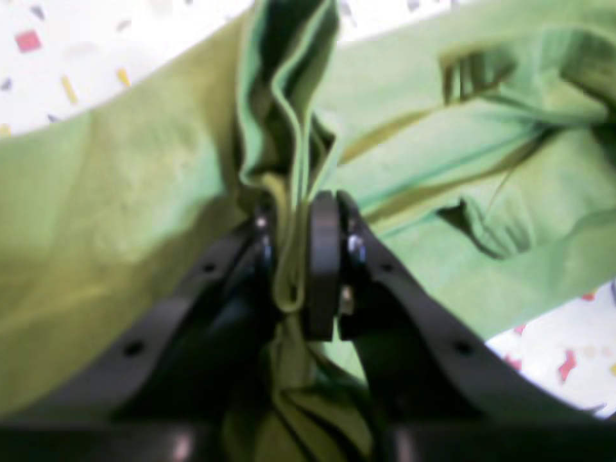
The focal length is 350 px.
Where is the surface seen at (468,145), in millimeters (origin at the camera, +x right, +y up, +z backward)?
(69, 37, -152)

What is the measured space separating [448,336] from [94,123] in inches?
5.69

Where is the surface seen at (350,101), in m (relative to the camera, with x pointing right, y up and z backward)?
(0.018, 0.055, -0.149)

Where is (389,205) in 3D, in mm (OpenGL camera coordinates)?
(35, 11, -150)

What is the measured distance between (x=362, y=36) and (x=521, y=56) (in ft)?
0.234

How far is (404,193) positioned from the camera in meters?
0.152

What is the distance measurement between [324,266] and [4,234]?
12.3cm

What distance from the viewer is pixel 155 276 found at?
0.130 meters

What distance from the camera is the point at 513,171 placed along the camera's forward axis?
16.0 centimetres

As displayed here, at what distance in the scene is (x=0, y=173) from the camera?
0.420 ft

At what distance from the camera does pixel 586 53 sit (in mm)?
160

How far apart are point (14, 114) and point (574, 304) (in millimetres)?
280

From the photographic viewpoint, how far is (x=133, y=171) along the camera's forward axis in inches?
5.18

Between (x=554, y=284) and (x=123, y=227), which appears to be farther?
(x=554, y=284)

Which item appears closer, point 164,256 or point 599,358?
point 164,256

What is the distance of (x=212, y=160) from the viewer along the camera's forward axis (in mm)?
132

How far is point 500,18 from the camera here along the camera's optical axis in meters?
0.162

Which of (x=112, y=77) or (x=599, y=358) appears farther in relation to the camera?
(x=599, y=358)

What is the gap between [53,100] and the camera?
141mm

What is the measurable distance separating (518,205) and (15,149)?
8.08 inches

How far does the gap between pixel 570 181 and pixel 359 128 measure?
0.103 m
